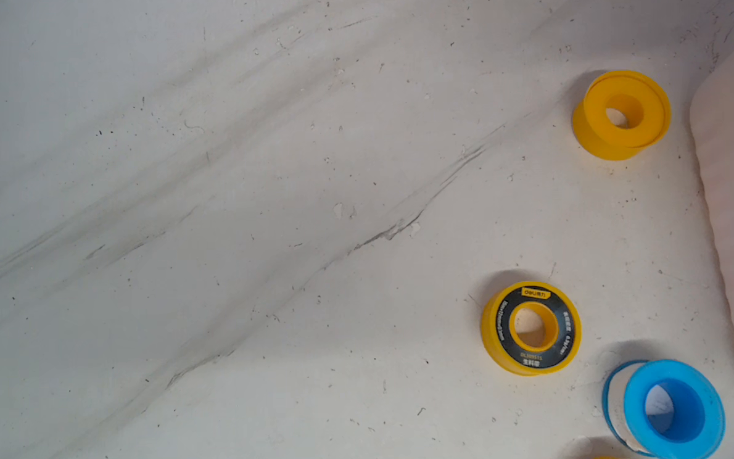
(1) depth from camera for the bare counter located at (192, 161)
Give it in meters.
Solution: The depth is 0.310 meters.
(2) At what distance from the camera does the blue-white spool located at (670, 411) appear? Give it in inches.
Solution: The depth is 10.5 inches.
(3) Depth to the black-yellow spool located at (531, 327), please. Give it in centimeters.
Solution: It's roughly 28.0 centimeters from the lens.
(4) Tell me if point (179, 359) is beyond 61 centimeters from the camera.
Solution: no
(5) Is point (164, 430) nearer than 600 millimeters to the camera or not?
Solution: yes
